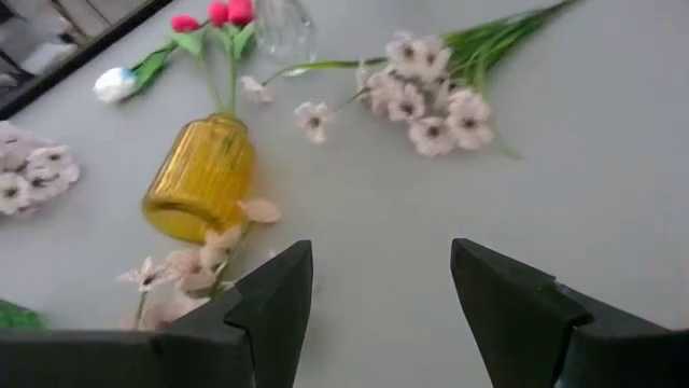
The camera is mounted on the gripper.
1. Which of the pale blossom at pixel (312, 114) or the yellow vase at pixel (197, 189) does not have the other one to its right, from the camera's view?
the pale blossom
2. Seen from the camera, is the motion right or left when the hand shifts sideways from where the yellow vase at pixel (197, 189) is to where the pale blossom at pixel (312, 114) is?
right
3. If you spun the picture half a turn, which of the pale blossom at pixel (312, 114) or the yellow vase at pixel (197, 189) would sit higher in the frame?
the yellow vase
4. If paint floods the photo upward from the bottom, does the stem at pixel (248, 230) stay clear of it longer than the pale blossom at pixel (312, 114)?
no
